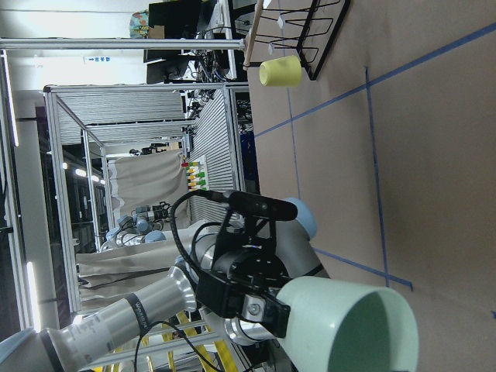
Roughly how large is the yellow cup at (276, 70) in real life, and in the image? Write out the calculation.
Physical size ≈ 10.1 cm
Opposite edges: (259, 70), (301, 70)
Apparent size = 301 − 259 = 42 px
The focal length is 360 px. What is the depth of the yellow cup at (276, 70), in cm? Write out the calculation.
Distance = focal length × physical size ÷ apparent size = 360 × 10.1 ÷ 42 = 86.6 cm
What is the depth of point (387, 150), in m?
0.710
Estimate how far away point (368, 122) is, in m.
0.756
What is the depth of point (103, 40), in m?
1.345
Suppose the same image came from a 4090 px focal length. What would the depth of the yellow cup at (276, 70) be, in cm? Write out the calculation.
Distance = focal length × physical size ÷ apparent size = 4090 × 10.1 ÷ 42 = 983.5 cm
